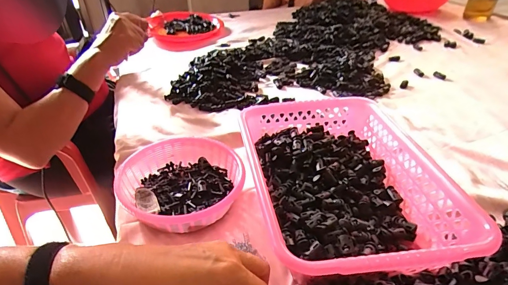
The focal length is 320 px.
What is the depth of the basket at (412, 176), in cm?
41.9
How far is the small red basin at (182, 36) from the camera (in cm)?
98.3
